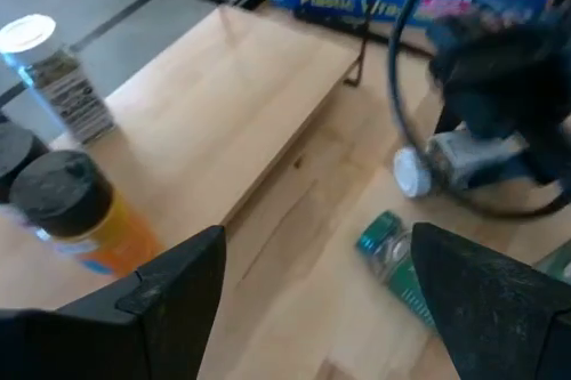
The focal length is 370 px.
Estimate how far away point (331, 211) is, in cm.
34.5
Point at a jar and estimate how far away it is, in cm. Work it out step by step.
Position in the image: (35, 54)
Edge pixels: (35, 96), (78, 60)
Apparent size = √((78 − 35)² + (96 − 60)²) = 56 px
Actual size ≈ 4.4 cm
Depth = focal length × actual size / apparent size = 370 × 4.4 / 56 = 29.1 cm
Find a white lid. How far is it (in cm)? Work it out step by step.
Position in the image: (411, 175)
Edge pixels: (397, 153), (423, 194)
Apparent size = √((423 − 397)² + (194 − 153)²) = 49 px
Actual size ≈ 4.3 cm
Depth = focal length × actual size / apparent size = 370 × 4.3 / 49 = 32.5 cm
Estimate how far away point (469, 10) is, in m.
0.451
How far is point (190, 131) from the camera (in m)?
0.351
